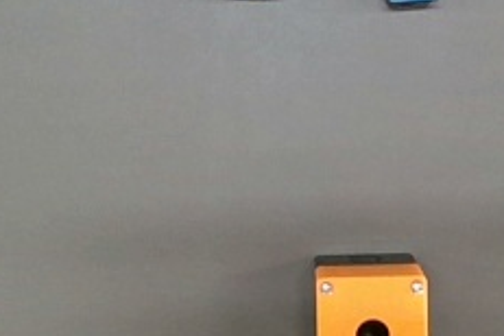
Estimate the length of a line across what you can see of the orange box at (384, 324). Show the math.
Real span ≈ 7.1 cm
Opposite edges: (318, 326), (427, 323)
Span in the image = √((427 − 318)² + (326 − 323)²) = 109 px
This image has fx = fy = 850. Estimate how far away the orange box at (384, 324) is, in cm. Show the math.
Distance from the camera = focal length × real span / span in the image = 850 × 7.1 / 109 = 55.4 cm
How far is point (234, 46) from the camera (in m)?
0.598
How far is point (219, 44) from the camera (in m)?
0.598
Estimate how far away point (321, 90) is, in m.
0.600
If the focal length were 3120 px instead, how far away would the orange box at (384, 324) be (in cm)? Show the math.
Distance from the camera = focal length × real span / span in the image = 3120 × 7.1 / 109 = 203.2 cm
